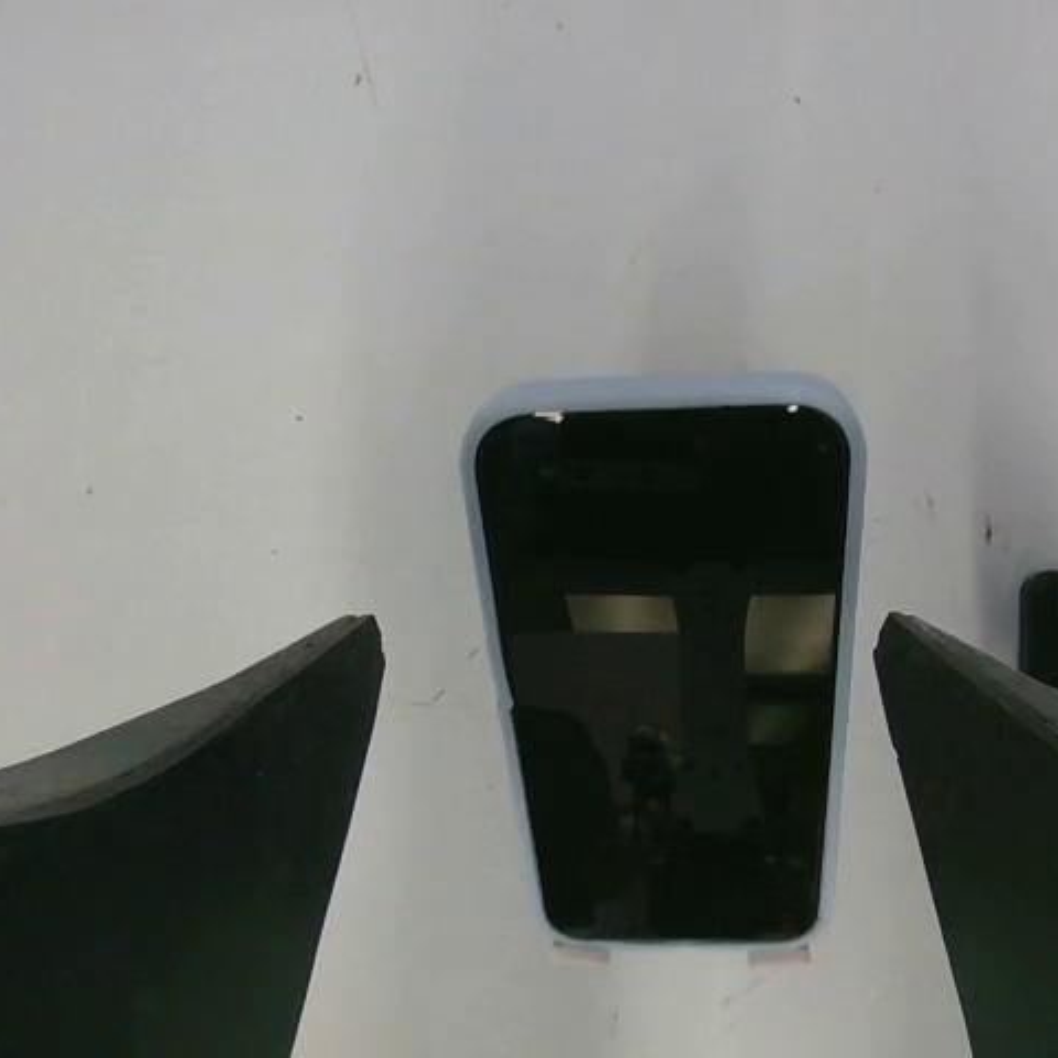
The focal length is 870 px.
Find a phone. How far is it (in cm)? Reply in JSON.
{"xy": [664, 523], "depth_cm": 16.1}
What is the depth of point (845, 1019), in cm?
28.5
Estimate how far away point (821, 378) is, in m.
0.31
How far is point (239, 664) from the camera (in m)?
0.32
